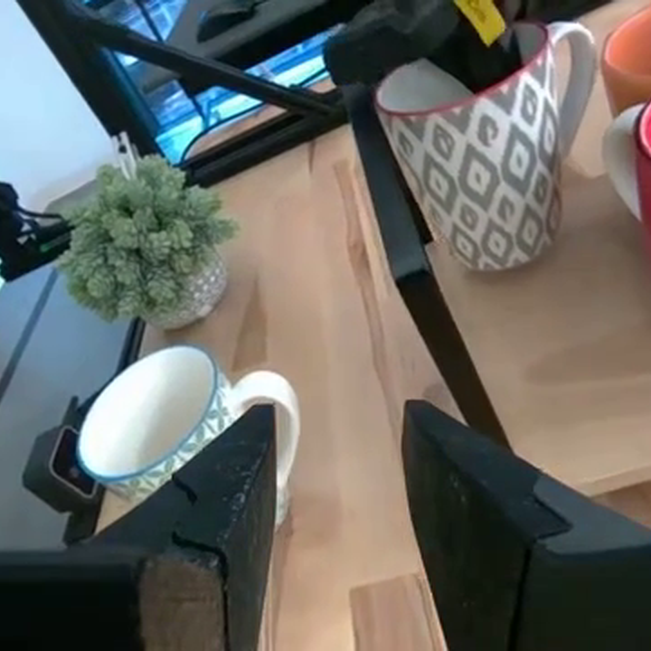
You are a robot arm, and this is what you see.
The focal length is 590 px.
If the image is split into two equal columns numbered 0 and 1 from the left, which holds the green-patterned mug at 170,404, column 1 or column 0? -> Column 0.
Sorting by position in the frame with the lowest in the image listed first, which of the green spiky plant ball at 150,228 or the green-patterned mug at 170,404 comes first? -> The green-patterned mug.
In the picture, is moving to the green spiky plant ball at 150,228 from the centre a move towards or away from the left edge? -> Towards.
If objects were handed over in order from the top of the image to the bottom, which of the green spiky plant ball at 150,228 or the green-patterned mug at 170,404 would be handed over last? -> The green-patterned mug.
